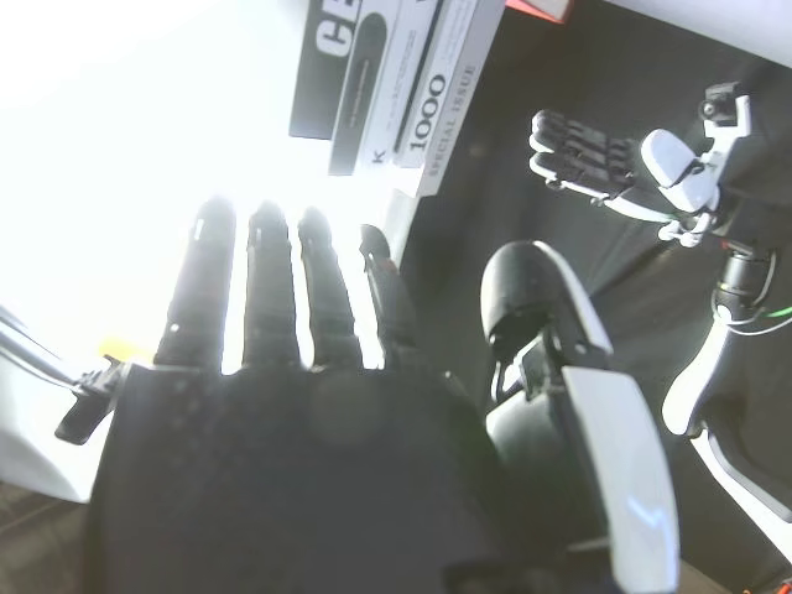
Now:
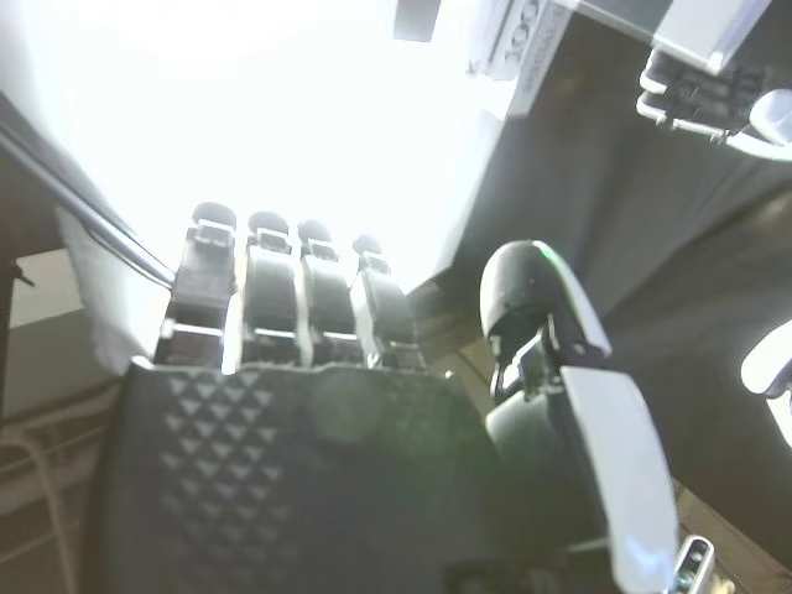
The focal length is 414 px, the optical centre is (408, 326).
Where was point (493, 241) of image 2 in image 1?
[420, 301]
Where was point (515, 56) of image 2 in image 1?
[420, 147]
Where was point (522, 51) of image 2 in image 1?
[426, 142]
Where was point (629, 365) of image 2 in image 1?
hidden
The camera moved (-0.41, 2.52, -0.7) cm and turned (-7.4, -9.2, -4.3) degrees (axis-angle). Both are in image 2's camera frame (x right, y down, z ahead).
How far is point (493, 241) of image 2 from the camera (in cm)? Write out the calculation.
Match in image 1: (420, 301)
Lens distortion: small
With the camera's turn undone = (420, 301) rotated by (7.4, 9.2, 4.3) degrees = (492, 249)
Shift in y = 249 - 241 = 8 px, too small to triangulate
Depth by eye ≈ 123.3 cm
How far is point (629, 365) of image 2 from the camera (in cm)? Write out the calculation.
Match in image 1: hidden, so can't triangulate
Depth by eye ≈ 119.2 cm
